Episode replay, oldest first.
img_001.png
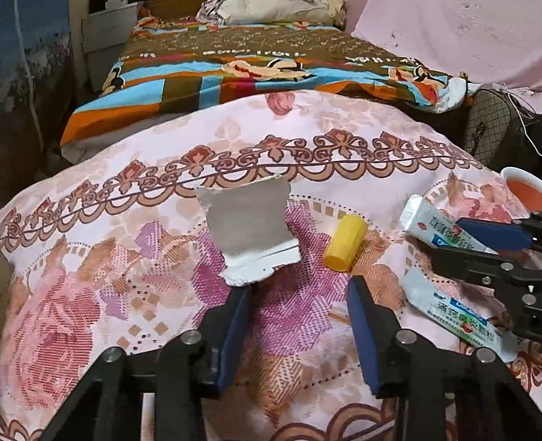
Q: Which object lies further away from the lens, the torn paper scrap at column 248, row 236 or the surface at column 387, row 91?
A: surface at column 387, row 91
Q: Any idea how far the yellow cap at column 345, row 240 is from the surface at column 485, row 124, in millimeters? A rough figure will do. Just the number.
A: 902
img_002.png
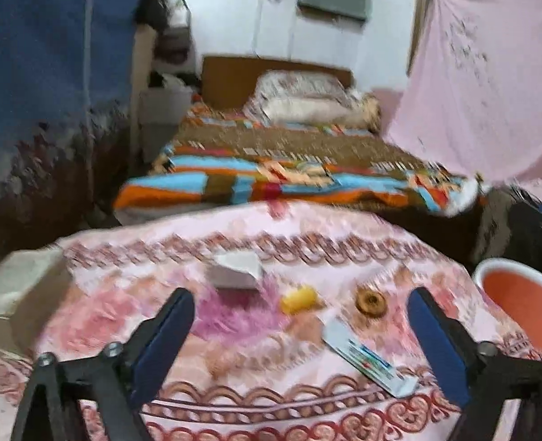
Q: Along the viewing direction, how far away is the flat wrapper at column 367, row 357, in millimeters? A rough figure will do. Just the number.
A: 162
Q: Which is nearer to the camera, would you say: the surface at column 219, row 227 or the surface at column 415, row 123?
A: surface at column 219, row 227
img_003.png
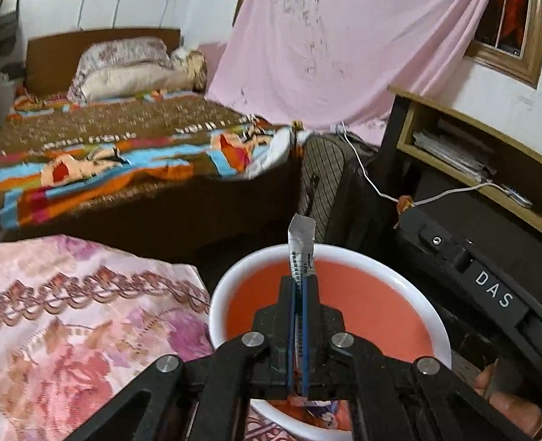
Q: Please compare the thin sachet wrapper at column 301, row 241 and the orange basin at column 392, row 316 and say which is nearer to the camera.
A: thin sachet wrapper
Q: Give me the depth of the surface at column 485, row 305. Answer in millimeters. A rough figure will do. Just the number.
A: 77
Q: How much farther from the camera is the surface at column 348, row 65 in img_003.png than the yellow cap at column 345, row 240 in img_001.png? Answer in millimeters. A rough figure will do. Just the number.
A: 865
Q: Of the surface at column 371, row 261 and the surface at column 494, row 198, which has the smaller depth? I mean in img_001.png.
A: surface at column 371, row 261
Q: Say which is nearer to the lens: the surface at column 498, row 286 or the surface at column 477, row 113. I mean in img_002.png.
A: surface at column 498, row 286
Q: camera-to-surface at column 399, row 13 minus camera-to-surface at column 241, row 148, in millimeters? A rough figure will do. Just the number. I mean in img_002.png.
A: 439
